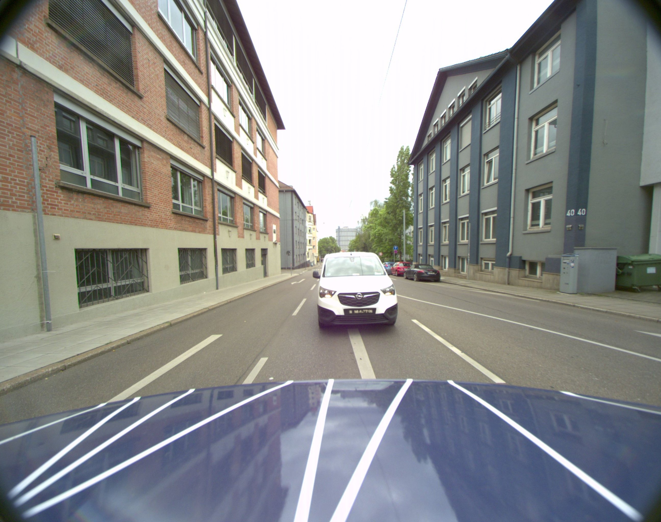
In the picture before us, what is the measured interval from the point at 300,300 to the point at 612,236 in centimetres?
1366

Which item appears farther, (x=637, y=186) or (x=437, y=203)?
(x=437, y=203)

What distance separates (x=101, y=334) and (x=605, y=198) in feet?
59.5

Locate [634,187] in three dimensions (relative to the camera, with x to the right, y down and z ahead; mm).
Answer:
(12715, -3202, 9764)

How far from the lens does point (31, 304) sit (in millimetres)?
4980

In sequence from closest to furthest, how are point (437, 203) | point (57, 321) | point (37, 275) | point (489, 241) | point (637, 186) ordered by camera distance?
point (37, 275) → point (57, 321) → point (637, 186) → point (489, 241) → point (437, 203)

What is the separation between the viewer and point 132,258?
26.5 ft

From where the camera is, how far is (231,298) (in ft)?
35.4

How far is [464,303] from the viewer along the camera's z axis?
8.79 meters

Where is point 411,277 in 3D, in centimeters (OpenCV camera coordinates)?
(630, 110, 1827)

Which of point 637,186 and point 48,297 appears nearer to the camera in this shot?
point 48,297

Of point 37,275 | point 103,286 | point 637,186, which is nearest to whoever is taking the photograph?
point 37,275

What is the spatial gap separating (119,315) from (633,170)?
20032 mm

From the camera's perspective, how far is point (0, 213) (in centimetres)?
457

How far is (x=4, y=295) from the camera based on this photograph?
4.59m

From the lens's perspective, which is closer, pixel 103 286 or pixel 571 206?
pixel 103 286

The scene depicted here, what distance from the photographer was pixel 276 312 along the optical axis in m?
7.88

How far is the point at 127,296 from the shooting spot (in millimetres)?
7821

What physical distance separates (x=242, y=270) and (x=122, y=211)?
31.8 ft

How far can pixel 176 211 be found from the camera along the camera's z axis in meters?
10.0

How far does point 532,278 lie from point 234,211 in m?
18.3

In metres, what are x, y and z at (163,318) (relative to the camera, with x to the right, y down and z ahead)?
(-5.08, 1.67, 7.02)

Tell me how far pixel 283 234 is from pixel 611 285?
3697 cm
